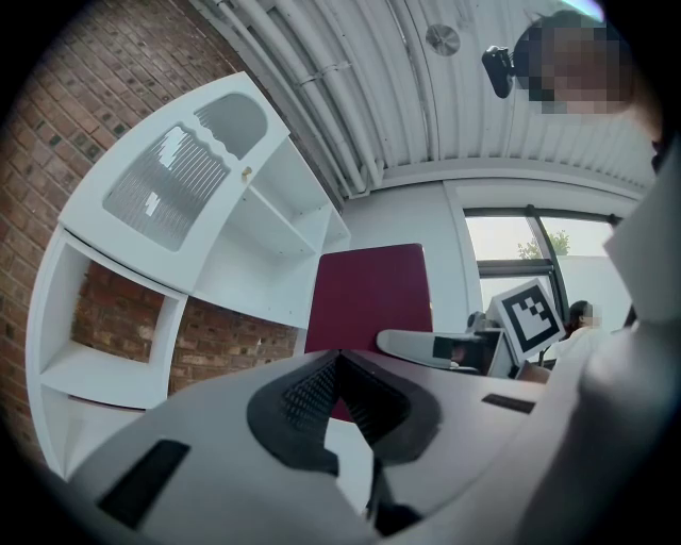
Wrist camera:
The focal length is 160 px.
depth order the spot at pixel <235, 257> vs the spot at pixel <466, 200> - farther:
spot at pixel <466, 200>
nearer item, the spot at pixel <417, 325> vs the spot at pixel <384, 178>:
spot at pixel <417, 325>
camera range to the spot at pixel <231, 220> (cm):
54.2
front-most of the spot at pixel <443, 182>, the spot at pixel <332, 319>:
spot at pixel <332, 319>
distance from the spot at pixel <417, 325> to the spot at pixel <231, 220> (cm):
68.6
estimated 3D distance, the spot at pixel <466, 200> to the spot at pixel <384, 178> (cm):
88.3
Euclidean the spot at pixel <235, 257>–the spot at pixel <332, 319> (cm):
57.7
